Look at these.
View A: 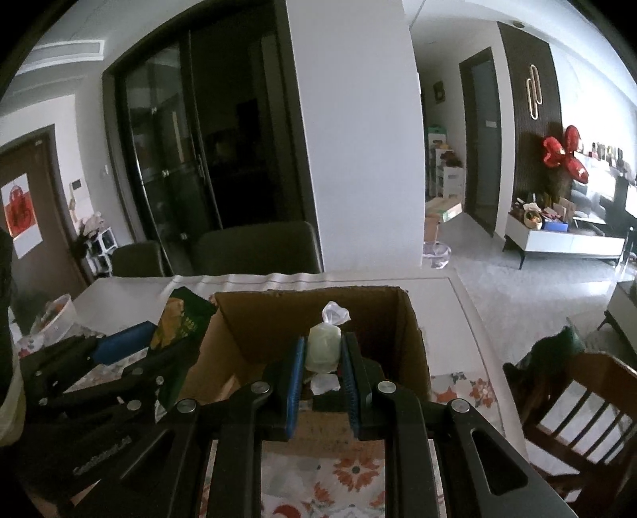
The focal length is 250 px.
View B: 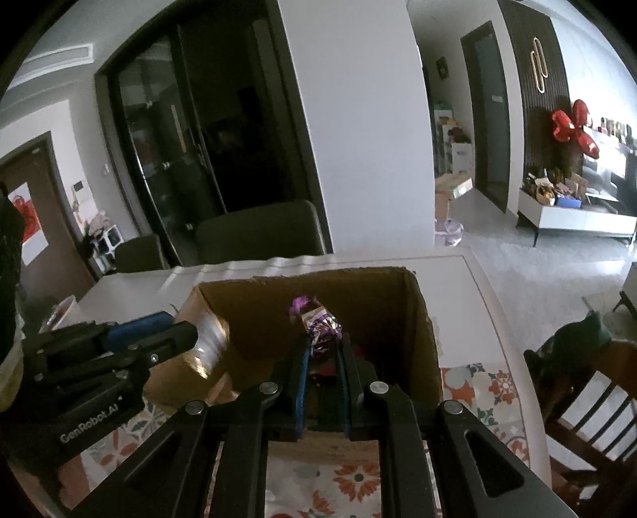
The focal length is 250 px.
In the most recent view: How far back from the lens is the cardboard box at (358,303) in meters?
0.24 m.

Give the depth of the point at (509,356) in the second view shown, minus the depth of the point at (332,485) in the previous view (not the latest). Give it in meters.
0.05 m.

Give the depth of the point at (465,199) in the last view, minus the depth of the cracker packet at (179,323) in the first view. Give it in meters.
2.32 m.

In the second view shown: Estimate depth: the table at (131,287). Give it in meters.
0.65 m.

